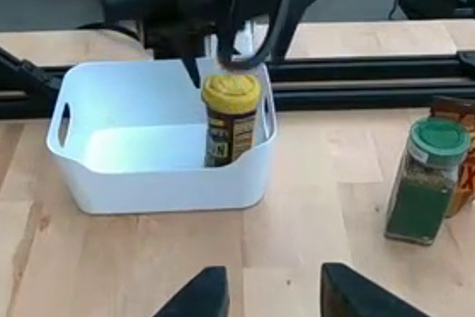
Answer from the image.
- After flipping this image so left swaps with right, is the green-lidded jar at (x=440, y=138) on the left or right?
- Left
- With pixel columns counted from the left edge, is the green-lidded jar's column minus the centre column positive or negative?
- Positive
